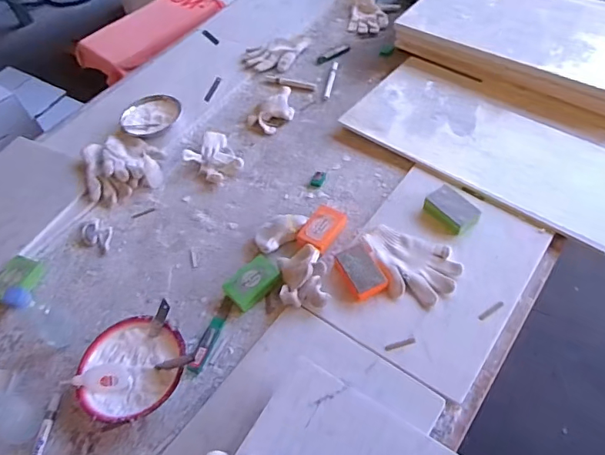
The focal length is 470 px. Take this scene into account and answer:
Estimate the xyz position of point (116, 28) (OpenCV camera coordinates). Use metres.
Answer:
(-0.752, -0.804, 1.935)

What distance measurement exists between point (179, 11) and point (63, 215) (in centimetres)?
124.8

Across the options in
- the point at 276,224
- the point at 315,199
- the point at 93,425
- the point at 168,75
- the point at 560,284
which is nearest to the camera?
the point at 93,425

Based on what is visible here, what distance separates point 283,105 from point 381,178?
338mm

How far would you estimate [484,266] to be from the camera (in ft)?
2.735

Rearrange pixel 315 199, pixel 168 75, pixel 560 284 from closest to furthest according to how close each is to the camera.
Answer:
pixel 315 199, pixel 168 75, pixel 560 284

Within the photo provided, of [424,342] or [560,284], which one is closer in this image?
[424,342]

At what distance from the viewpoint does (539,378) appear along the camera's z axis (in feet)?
5.000

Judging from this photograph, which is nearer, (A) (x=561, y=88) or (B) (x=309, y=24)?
(A) (x=561, y=88)

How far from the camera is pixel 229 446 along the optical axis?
2.324 ft

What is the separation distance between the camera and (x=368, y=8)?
142.7 cm

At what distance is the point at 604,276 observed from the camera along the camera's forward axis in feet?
5.465

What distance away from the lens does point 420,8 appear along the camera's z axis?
4.114 feet

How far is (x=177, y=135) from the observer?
1.164 metres

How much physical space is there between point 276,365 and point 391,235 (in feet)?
1.059

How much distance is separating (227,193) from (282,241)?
20.4cm

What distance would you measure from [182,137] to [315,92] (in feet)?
1.172

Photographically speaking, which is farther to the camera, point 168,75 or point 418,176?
point 168,75

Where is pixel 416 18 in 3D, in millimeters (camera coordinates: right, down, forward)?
(303, -553, 1238)

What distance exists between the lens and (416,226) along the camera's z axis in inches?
35.39

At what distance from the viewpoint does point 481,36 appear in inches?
48.83

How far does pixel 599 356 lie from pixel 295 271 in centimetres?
128.8

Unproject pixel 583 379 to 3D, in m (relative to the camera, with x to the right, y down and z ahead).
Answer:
(0.936, 0.505, 1.510)
